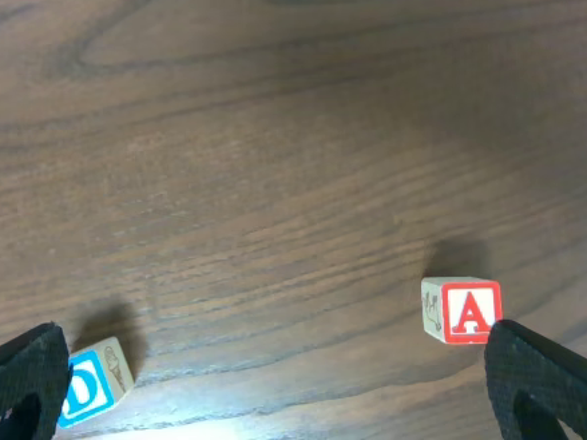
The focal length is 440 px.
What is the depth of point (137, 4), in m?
0.26
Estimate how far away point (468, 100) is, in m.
0.26
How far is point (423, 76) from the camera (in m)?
0.26
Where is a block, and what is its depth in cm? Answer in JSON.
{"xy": [463, 304], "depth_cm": 21.4}
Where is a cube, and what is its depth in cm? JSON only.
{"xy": [103, 381], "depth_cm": 21.0}
